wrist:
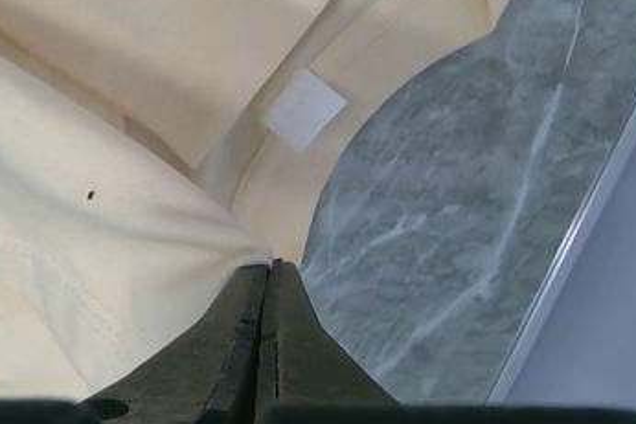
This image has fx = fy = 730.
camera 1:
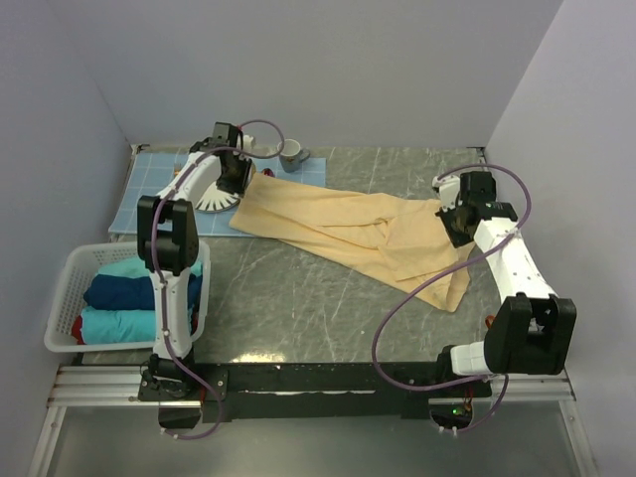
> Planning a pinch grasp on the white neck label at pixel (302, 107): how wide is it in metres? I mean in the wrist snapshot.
0.024 m
